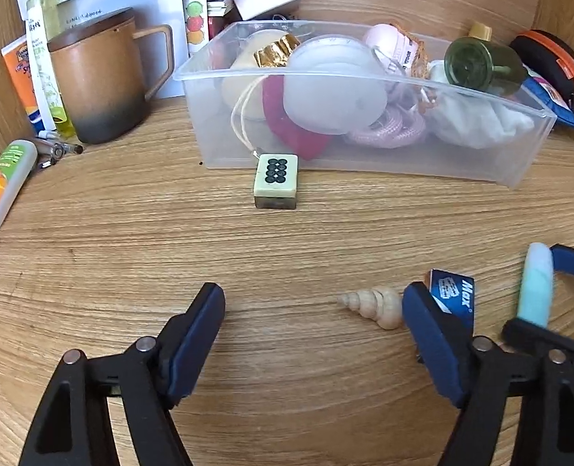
the point at (294, 346) camera range - 119 millimeters
distant one of the point at (396, 11), the point at (389, 117) - the point at (396, 11)
lens-to-point at (130, 116) distance - 218 millimeters
